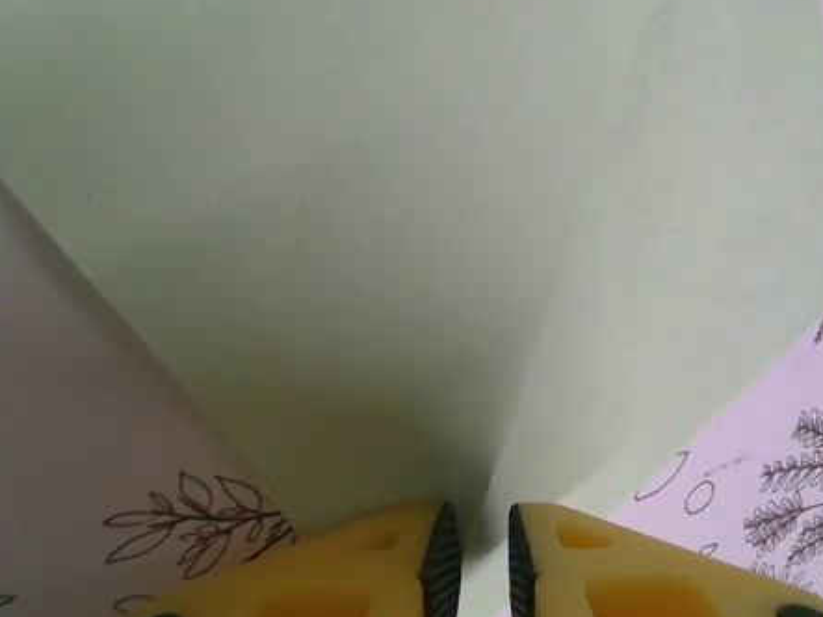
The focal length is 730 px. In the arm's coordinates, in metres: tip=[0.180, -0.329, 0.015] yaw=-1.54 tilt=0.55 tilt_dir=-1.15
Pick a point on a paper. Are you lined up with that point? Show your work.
Paper: at (422, 157)
Going straight down, the gripper lands at: (468, 522)
Offset right in the picture ≈ -0.007 m
Offset up in the picture ≈ 0.048 m
Picture right, in the arm's axes = (cos(yaw), sin(yaw)) = (cos(-1.54), sin(-1.54)) = (0.031, -1.000)
Picture up, in the arm's axes = (-sin(yaw), cos(yaw)) = (1.000, 0.031)
Move = offset right · picture right + offset up · picture up = -0.007 · (0.031, -1.000) + 0.048 · (1.000, 0.031) = (0.048, 0.008) m
Goal = tip + move = (0.180, -0.329) + (0.048, 0.008) = (0.228, -0.321) m
Length of the move = √(0.048² + 0.008²) = 0.049 m
Lined up (within 0.02 m)? 0.049 ≥ 0.02, so no
